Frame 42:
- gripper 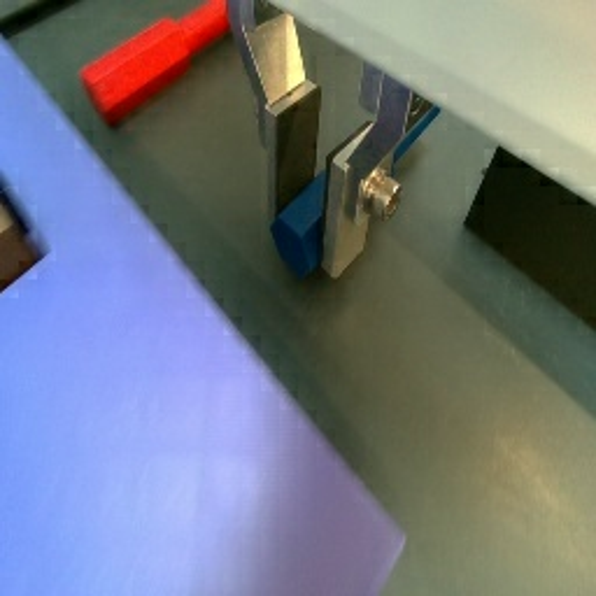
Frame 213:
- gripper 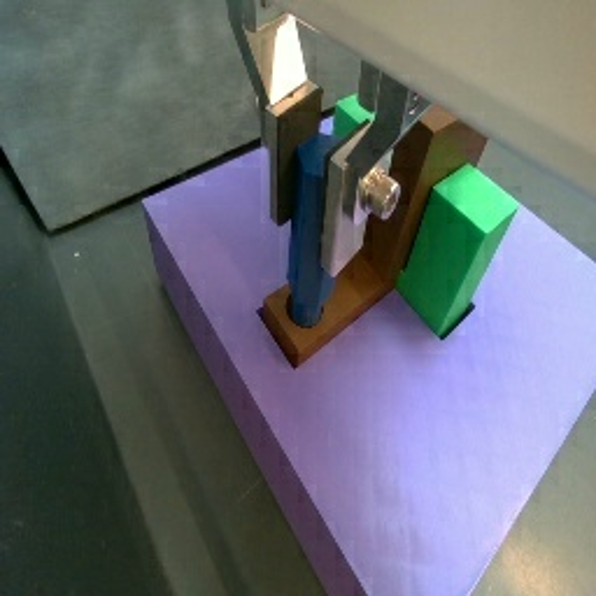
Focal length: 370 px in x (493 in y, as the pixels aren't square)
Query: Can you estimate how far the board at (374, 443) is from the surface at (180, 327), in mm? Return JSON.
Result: {"result_mm": 149}
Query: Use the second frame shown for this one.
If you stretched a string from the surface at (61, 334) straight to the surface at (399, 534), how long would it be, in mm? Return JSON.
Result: {"result_mm": 206}
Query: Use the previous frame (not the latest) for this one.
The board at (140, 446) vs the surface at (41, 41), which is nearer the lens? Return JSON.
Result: {"result": "board at (140, 446)"}
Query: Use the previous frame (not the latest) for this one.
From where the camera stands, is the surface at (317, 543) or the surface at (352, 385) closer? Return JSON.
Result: {"result": "surface at (317, 543)"}
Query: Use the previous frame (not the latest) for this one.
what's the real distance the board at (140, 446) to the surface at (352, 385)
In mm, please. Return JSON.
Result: {"result_mm": 83}
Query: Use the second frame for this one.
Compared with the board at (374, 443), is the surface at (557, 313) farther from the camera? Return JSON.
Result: {"result": true}
